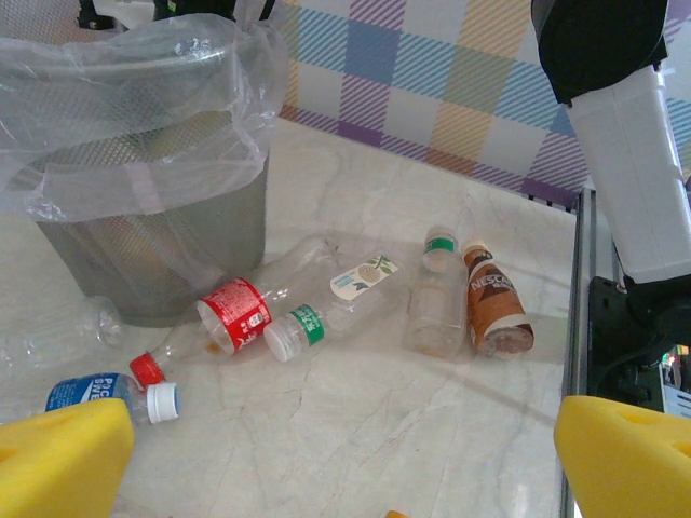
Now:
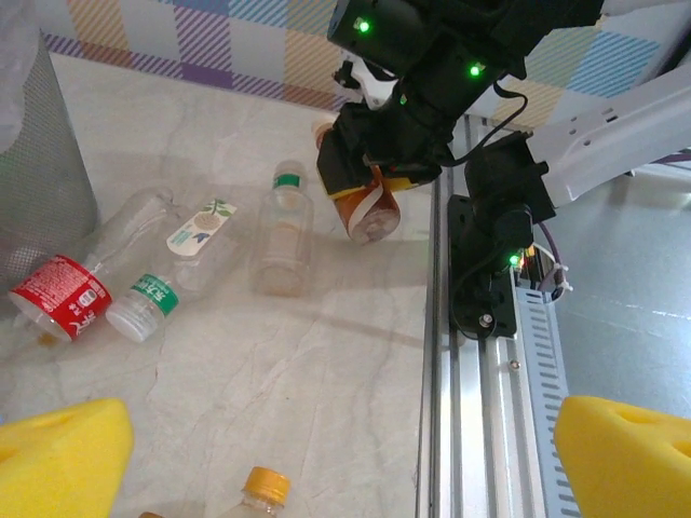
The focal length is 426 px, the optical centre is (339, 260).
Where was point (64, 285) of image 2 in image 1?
[241, 304]
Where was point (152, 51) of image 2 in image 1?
[316, 109]
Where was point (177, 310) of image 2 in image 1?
[322, 343]
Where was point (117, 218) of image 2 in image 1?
[289, 255]
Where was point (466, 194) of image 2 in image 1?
[612, 278]
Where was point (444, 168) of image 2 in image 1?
[585, 248]
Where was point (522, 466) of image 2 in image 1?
out of view
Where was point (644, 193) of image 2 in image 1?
out of view
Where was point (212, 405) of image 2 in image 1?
[347, 440]
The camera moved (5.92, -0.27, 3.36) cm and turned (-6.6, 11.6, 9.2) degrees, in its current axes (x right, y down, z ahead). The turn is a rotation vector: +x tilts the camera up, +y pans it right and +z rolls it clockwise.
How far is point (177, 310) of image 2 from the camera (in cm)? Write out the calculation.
In image 1: (322, 343)
Lens distortion: small
Corrected for the turn = (322, 343) rotated by (6.6, -11.6, -9.2) degrees = (245, 303)
Parallax in x = 245 − 177 = 68 px
Pixels from centre = 245 − 339 = -94 px
Depth = (focal length × move right − pixels from centre × move ahead) / parallax = (426 × 5.92 − (-94) × 3.36) / 68 = (2521.92 − (-315.84)) / 68 = 2837.76 / 68 = 41.7 cm
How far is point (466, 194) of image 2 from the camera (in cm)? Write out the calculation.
In image 1: (612, 278)
Lens distortion: small
Corrected for the turn = (612, 278) rotated by (6.6, -11.6, -9.2) degrees = (500, 196)
Parallax in x = 500 − 466 = 34 px
Pixels from centre = 500 − 339 = 161 px
Depth = (focal length × move right − pixels from centre × move ahead) / parallax = (426 × 5.92 − 161 × 3.36) / 34 = (2521.92 − 540.96) / 34 = 1980.96 / 34 = 58.3 cm
